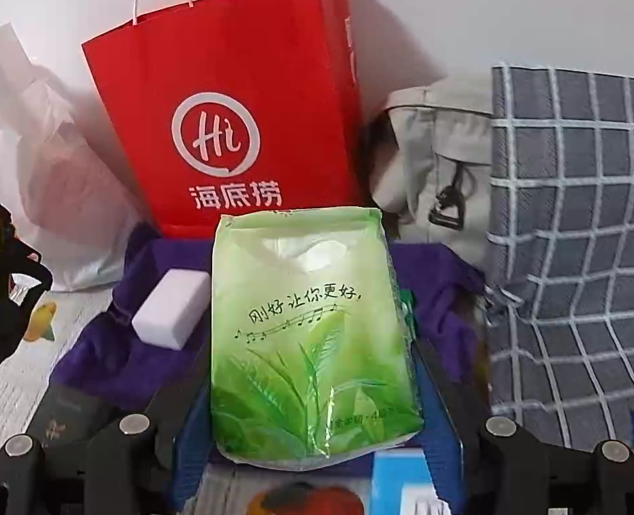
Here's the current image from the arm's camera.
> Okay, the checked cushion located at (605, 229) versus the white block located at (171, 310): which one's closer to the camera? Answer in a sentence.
The nearer one is the checked cushion.
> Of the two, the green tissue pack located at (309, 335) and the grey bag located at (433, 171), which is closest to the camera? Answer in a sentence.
It looks like the green tissue pack is nearer.
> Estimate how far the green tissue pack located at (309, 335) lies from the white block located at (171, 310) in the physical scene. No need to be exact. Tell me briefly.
About 0.29 m apart.
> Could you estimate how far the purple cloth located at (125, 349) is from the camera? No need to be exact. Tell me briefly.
About 0.36 m from the camera.
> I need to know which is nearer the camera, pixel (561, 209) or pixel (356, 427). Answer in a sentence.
Pretty sure it's pixel (356, 427).
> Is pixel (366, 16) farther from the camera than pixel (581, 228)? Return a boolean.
True
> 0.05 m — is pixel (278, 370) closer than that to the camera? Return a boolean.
False
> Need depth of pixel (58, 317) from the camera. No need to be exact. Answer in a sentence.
Pixel (58, 317) sits about 0.42 m away.
